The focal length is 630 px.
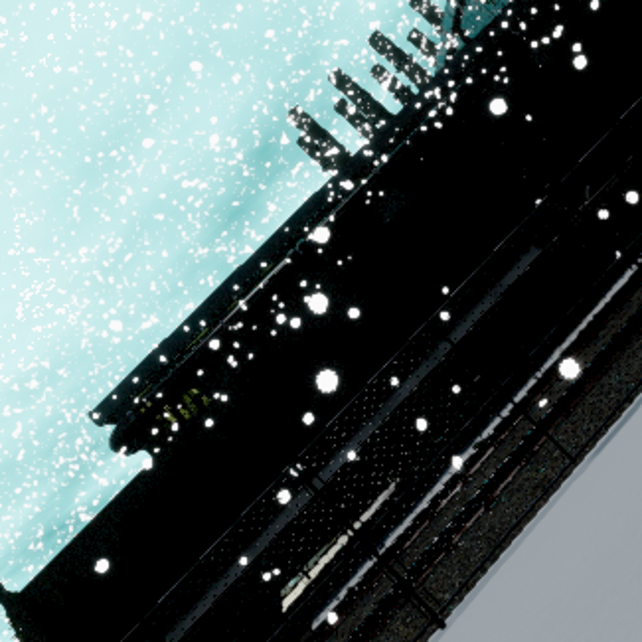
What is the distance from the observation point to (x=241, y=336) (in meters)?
30.5

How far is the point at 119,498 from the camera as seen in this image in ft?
41.4

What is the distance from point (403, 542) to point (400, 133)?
2429 cm

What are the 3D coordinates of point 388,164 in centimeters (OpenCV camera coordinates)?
(330, -755, 2916)

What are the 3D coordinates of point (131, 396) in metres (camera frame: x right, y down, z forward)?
(-8.44, 3.15, 30.42)

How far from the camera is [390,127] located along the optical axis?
2998cm

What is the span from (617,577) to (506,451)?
15.8ft

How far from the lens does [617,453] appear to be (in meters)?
6.04

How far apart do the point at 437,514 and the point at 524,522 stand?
3076 mm

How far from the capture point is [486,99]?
22.2 m

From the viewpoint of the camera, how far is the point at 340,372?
40.5 feet

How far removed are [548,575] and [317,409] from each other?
723cm

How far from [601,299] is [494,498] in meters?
5.83

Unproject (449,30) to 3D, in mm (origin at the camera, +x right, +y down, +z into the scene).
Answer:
(8728, -19654, 39799)

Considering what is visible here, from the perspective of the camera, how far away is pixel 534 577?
18.3 feet

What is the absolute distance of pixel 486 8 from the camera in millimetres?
36490

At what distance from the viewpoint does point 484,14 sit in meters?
37.2
